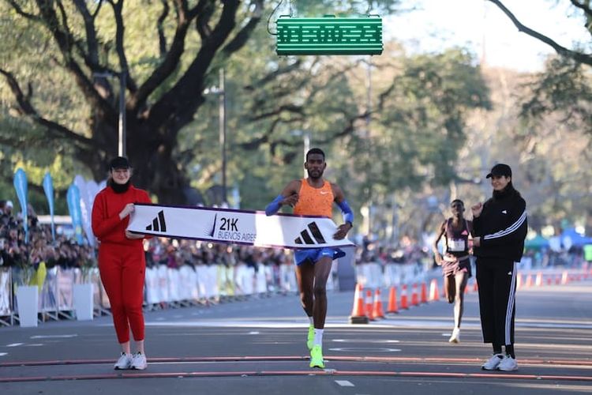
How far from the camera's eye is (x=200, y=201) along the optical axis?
43312 millimetres

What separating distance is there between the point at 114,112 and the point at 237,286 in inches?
278

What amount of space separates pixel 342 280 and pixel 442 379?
3812cm

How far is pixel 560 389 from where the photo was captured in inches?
458

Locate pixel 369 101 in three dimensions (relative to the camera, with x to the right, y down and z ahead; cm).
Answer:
(312, -410, 6006)

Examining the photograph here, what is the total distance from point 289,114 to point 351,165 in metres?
13.4

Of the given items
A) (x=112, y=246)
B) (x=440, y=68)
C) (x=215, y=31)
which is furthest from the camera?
(x=440, y=68)

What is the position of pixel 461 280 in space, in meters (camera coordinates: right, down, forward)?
(2.22, 1.11, 18.81)

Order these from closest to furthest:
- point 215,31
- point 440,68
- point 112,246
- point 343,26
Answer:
1. point 112,246
2. point 343,26
3. point 215,31
4. point 440,68

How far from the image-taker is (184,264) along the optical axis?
36.3 metres

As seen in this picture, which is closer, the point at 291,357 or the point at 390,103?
the point at 291,357

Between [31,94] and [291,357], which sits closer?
[291,357]

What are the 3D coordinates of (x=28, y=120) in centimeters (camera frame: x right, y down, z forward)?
(-733, -210, 3838)

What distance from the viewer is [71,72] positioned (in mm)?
35844

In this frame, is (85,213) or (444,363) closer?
(444,363)

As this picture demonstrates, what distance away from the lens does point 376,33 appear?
22.8 metres

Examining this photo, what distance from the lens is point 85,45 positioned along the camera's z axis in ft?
121

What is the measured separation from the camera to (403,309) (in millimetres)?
30844

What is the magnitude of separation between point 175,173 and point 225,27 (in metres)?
10.7

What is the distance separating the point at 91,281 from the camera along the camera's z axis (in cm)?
2934

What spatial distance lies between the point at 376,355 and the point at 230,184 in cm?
4924

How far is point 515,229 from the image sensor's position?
44.3ft

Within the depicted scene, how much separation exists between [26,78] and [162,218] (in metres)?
23.4
